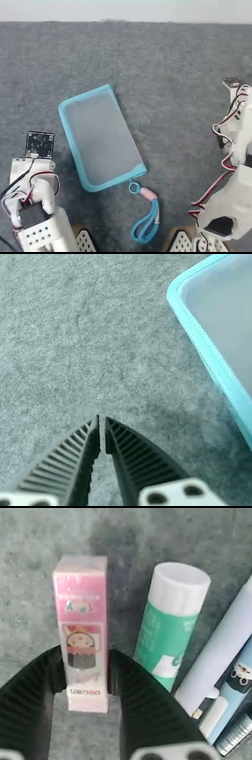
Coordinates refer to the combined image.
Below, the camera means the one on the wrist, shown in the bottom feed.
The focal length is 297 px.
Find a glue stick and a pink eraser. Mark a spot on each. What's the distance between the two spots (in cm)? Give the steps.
Glue stick: pixel (171, 617), depth ≈ 10.8 cm
Pink eraser: pixel (80, 607), depth ≈ 10.2 cm
Offset in the image plane ≈ 3.3 cm
Depth offset = 10.8 - 10.2 = 0.6 cm
Straight-line distance = √(offset in the image plane² + depth offset²) = √(3.3² + 0.6²) = 3.4 cm
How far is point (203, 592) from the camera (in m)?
0.102
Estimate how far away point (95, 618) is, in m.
0.104
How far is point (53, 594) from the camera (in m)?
0.130
